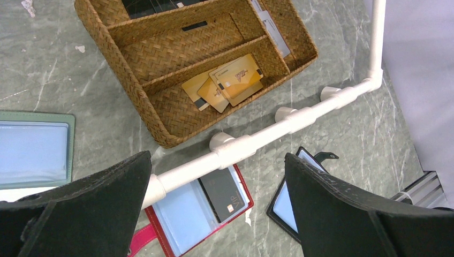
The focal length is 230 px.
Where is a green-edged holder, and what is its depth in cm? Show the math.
Position in the image: (32, 156)
Edges: (37, 112), (37, 187)
Apparent span = 187 − 112 = 75 px
Actual span ≈ 9.2 cm
Distance from the camera = focal length × actual span / apparent span = 230 × 9.2 / 75 = 28.2 cm
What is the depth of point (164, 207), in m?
0.324
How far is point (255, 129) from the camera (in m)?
0.432
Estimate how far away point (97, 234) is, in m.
0.088
